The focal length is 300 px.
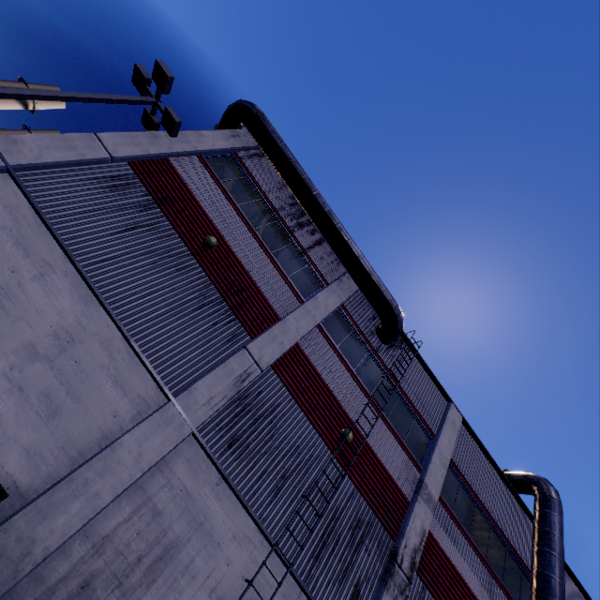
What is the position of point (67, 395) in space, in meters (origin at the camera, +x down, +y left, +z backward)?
(2.06, 5.02, -6.48)

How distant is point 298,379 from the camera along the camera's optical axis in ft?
33.1

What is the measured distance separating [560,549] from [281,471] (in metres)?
12.1

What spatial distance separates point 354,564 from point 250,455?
4492mm

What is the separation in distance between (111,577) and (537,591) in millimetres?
13995

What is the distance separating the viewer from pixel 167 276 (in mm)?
8891

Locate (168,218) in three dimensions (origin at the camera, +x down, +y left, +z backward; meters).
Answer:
(-2.62, 4.26, -9.70)

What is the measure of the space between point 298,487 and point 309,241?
368 inches

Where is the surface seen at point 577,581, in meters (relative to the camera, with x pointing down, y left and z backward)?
(13.54, -13.36, -14.41)

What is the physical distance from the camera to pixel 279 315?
10.7 m

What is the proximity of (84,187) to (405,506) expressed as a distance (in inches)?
570

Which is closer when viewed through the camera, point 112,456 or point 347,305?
point 112,456

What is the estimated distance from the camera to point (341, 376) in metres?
11.3

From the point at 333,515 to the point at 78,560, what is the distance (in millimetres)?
6258

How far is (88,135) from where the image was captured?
9.02 meters

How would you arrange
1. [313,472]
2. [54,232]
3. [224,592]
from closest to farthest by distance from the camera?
[224,592]
[54,232]
[313,472]

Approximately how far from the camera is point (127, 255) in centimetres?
845

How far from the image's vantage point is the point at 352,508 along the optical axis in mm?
9305

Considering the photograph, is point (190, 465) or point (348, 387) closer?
point (190, 465)

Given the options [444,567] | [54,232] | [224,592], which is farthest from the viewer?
[444,567]

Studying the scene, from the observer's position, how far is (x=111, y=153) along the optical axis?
30.2 ft

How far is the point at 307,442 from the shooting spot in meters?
9.35

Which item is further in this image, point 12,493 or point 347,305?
point 347,305
